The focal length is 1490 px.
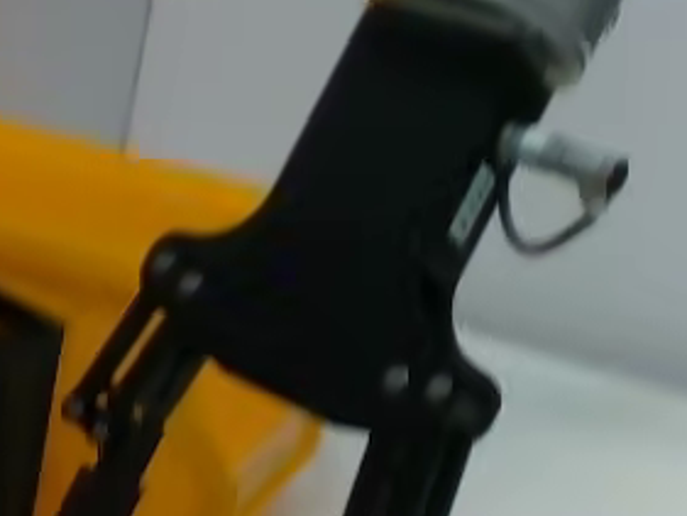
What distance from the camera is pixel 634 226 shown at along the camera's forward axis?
0.88m

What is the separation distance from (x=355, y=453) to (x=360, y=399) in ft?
1.08

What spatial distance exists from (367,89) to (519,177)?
1.819 feet

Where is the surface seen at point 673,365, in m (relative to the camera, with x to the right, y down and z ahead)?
(0.195, 0.064, 0.891)

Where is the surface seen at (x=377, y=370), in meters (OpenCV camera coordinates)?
(0.007, 0.025, 0.325)

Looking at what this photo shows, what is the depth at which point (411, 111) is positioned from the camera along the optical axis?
1.106 ft

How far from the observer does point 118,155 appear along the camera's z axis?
0.58 meters

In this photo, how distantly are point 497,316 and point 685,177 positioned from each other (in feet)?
0.45

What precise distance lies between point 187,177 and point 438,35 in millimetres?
244

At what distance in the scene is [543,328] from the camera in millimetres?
904

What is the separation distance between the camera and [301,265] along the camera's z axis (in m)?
0.33

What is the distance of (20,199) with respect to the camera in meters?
0.58

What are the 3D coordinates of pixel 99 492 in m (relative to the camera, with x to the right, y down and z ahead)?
(-0.059, 0.057, 0.357)

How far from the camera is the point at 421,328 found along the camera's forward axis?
1.077 ft

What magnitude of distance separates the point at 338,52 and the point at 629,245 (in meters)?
0.21

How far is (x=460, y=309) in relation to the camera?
91.5cm

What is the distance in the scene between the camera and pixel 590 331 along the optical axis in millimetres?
898
